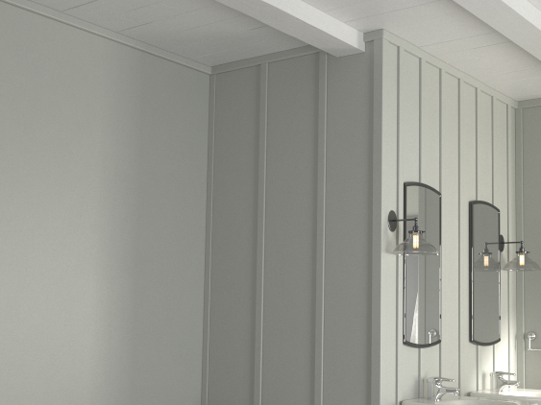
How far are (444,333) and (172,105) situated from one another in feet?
6.52

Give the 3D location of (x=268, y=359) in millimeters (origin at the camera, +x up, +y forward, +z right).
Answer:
(-852, 4573, -11)

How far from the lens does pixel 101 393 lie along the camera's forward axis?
4249 millimetres

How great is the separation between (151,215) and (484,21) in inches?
78.0

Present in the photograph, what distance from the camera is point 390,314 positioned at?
4.27 m

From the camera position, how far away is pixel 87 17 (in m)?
4.28

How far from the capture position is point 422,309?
450cm

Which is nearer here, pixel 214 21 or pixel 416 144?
pixel 214 21

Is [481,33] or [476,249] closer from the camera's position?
[481,33]

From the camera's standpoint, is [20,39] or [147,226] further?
[147,226]

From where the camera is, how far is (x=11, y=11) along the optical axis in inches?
157

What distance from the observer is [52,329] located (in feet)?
13.2

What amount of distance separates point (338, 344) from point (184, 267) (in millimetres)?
1028

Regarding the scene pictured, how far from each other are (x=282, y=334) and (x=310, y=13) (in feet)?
5.50

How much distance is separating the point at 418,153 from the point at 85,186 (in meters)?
1.78

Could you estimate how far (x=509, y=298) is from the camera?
5460 mm

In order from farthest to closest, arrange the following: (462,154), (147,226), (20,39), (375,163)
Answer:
1. (462,154)
2. (147,226)
3. (375,163)
4. (20,39)

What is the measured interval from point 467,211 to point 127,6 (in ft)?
7.58

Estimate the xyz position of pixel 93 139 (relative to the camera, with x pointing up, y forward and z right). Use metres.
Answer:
(0.32, 4.33, -0.90)

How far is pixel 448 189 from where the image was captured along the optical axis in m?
4.87

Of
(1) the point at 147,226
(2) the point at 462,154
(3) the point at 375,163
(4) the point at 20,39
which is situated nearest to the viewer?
(4) the point at 20,39

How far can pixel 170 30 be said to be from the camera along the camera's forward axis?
4.44 metres

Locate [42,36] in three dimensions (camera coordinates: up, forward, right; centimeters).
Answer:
(80, 413, -110)
